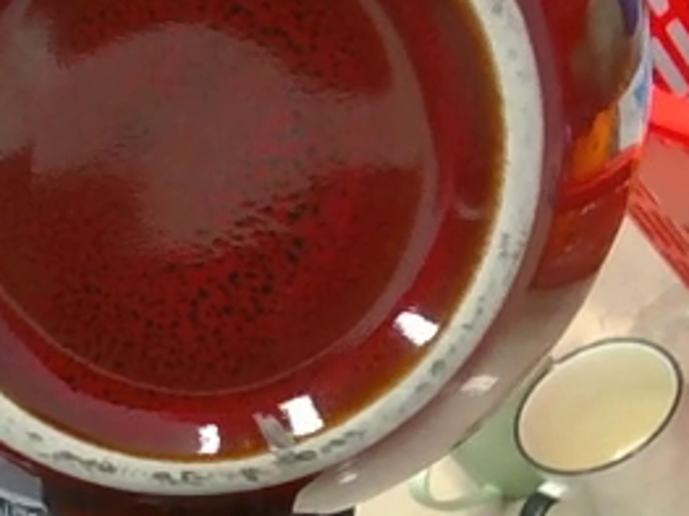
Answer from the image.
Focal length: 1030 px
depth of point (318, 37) 8.7cm
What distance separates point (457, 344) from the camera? 9.0cm
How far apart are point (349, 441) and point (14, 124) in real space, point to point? 3.9cm
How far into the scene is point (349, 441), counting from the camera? 9.0cm
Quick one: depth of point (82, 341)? 8.7cm
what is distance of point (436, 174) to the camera 9.1cm
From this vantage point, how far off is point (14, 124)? 8.3cm
